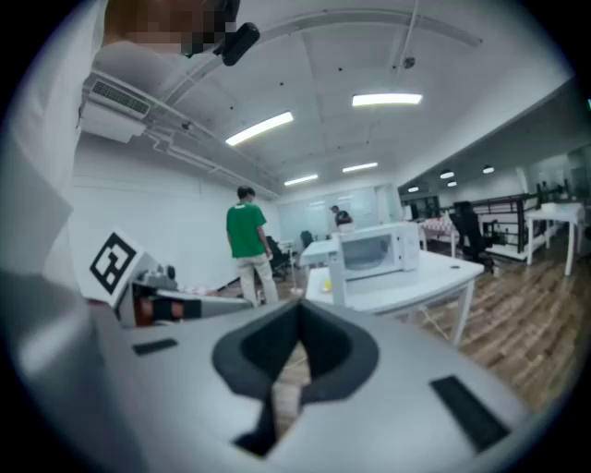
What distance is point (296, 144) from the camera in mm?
4132

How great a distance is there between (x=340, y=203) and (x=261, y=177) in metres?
3.37

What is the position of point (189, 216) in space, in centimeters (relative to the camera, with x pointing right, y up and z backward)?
(-230.6, 33.2, -248.5)

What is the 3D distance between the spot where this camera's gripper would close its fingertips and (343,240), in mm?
639

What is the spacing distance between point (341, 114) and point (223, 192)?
3803 mm

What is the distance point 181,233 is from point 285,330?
10.401 feet

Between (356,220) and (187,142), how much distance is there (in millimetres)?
5961

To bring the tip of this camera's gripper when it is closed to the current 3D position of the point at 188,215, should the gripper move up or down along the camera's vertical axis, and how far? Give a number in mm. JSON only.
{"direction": "up", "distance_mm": 403}

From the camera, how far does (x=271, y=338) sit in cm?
6.9

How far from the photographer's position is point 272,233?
18.691 ft

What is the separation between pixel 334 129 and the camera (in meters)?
3.55

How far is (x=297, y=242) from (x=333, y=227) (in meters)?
1.68

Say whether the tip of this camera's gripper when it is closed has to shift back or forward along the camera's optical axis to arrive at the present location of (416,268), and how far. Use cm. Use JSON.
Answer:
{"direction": "forward", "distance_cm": 50.0}

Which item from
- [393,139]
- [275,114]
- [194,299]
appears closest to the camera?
[194,299]

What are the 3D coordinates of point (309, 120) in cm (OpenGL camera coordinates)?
(28.4, 294.9, -308.1)

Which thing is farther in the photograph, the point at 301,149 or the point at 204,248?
the point at 301,149

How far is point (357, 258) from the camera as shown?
0.93 metres

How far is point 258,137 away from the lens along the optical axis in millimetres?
3382

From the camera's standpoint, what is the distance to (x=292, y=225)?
6157mm

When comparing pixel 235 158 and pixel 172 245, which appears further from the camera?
pixel 235 158

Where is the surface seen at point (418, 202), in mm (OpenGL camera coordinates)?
(4624, 1142, -4333)

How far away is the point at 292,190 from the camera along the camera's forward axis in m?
6.20

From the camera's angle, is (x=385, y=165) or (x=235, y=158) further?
(x=385, y=165)

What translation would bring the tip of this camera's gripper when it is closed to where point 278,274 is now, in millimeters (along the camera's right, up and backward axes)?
(-504, -1003, -3236)

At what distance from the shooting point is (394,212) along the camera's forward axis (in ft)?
16.86

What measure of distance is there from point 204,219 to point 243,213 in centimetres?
186.7

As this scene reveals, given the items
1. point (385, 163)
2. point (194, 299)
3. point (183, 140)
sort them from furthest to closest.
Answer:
1. point (385, 163)
2. point (183, 140)
3. point (194, 299)
